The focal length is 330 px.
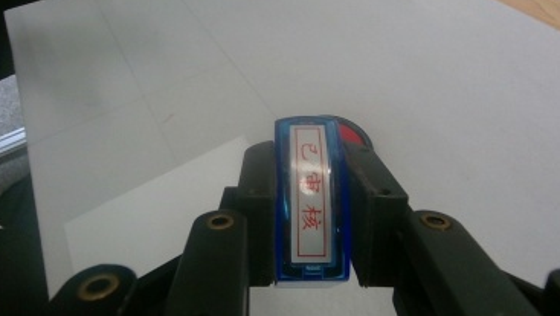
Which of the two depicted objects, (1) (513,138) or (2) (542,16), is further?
(2) (542,16)

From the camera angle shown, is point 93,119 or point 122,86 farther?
point 122,86

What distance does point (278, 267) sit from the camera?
8.7 centimetres

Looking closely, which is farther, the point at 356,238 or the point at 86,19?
the point at 86,19

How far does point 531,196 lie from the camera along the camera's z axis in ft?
0.77

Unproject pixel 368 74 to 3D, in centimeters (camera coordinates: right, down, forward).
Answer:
(8.4, -8.0, 31.4)

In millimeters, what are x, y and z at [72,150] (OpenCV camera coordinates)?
(-178, -7, 280)

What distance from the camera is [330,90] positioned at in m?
0.30

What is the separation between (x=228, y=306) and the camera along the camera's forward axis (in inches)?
1.98

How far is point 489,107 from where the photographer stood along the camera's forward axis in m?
0.28

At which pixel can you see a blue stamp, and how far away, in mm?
(310,200), 90 mm

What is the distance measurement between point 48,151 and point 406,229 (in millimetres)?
308

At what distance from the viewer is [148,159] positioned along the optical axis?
0.27 metres

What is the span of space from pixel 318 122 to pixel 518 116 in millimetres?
254

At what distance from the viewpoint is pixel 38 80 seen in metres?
0.34

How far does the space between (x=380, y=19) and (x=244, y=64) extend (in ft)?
0.53

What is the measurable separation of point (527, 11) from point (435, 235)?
17.45 inches

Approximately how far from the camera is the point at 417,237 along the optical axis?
0.07 metres
